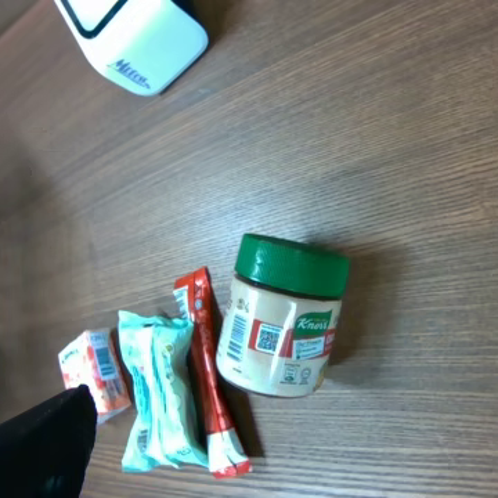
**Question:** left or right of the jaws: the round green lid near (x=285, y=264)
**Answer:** left

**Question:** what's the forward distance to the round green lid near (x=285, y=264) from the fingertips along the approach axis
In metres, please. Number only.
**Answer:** 0.142

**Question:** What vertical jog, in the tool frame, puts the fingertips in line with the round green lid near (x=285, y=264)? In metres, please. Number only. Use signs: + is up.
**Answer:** -0.036

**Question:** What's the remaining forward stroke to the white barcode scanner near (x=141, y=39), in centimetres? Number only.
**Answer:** 30.4

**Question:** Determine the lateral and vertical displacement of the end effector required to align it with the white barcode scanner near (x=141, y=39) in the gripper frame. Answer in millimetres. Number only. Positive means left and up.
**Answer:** 132, 75

